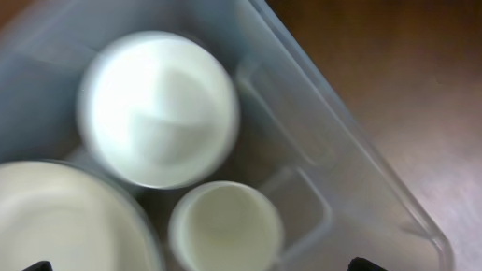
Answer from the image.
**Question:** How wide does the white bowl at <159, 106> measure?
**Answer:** 0.131 metres

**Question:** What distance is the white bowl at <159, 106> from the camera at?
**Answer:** 0.279 metres

